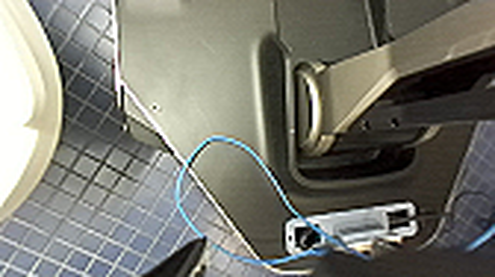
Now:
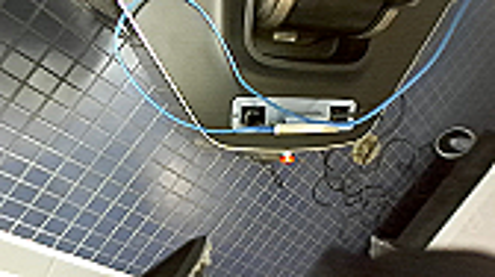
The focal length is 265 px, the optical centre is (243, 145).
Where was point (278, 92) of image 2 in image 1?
[328, 209]
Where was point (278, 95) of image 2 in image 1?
[329, 212]
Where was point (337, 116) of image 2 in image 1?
[396, 221]
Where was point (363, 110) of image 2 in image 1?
[425, 210]
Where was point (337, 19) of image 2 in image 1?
[378, 141]
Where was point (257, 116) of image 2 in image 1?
[311, 234]
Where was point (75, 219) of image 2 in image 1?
out of view
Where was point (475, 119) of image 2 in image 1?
out of view
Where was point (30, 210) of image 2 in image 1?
out of view
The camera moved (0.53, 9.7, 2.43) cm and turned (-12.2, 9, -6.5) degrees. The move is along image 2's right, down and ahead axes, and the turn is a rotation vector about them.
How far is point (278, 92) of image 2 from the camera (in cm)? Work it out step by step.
In image 1: (328, 209)
Lens distortion: small
With the camera's turn undone = (328, 209) rotated by (12.2, -9, 6.5) degrees = (278, 156)
Shift in y = 156 - 92 = 64 px
Pixels from centre = 156 - 145 = 11 px
Depth = (focal length * move down - pixels from centre * move ahead) / shift = (265 * 9.7 - 11 * 2.43) / 64 = (2570.5 - 26.73) / 64 = 2543.77 / 64 = 39.7 cm
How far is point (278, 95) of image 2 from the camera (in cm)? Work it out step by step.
In image 1: (329, 212)
Lens distortion: small
With the camera's turn undone = (329, 212) rotated by (12.2, -9, 6.5) degrees = (278, 159)
Shift in y = 159 - 95 = 64 px
Pixels from centre = 159 - 145 = 14 px
Depth = (focal length * move down - pixels from centre * move ahead) / shift = (265 * 9.7 - 14 * 2.43) / 64 = (2570.5 - 34.02) / 64 = 2536.48 / 64 = 39.6 cm
